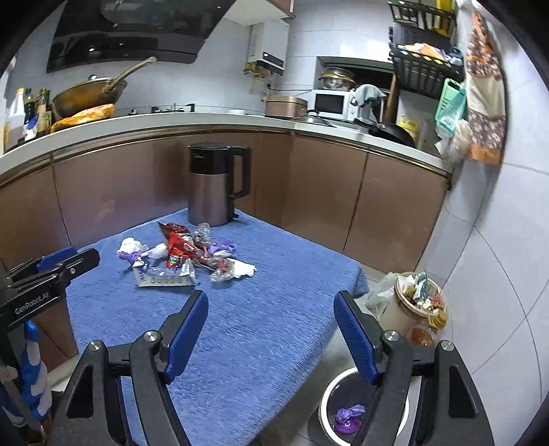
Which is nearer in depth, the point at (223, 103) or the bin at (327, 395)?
The bin at (327, 395)
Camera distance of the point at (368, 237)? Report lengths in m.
1.100 m
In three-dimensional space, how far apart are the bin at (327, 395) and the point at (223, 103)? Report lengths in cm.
167.3 cm
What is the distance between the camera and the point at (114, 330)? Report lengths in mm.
264 mm
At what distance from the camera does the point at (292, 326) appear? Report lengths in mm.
336 mm
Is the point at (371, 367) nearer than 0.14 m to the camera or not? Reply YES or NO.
YES
